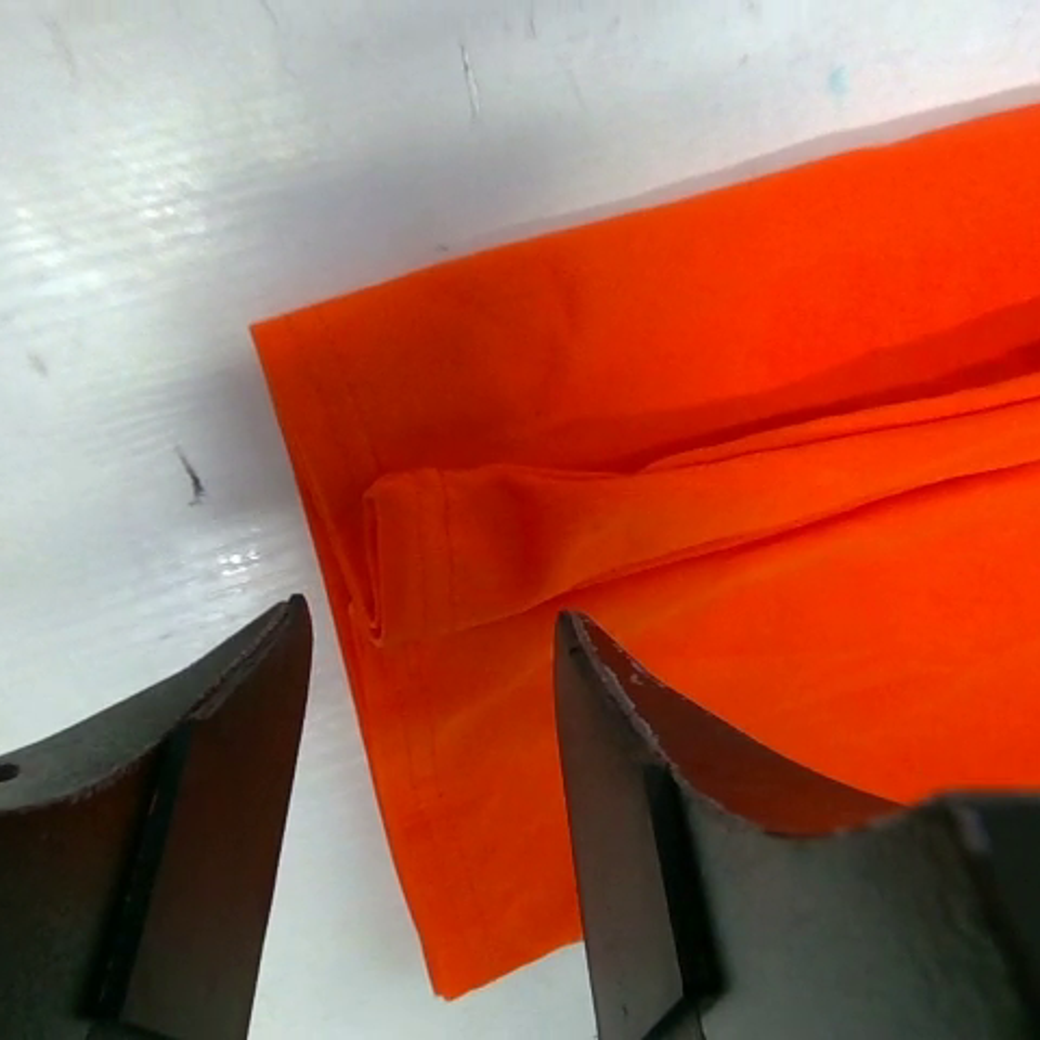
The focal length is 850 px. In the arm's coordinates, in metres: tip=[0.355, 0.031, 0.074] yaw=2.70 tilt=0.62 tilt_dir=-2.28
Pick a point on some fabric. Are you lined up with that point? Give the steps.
Fabric: at (811, 423)
Going straight down, the gripper lands at: (406, 555)
Error right in the picture ~ 0.099 m
Error up in the picture ~ 0.026 m
Picture right, in the arm's axes = (cos(yaw), sin(yaw)) = (cos(2.70), sin(2.70)) = (-0.904, 0.427)
Picture up, in the arm's axes = (-sin(yaw), cos(yaw)) = (-0.427, -0.904)
Move = error right * picture right + error up * picture up = 0.099 * (-0.904, 0.427) + 0.026 * (-0.427, -0.904) = (-0.101, 0.019) m
Goal = tip + move = (0.355, 0.031) + (-0.101, 0.019) = (0.254, 0.050) m
Length of the move = sqrt((-0.101)**2 + 0.019**2) = 0.103 m
Lined up (within 0.02 m)? 0.103 >= 0.02, so no
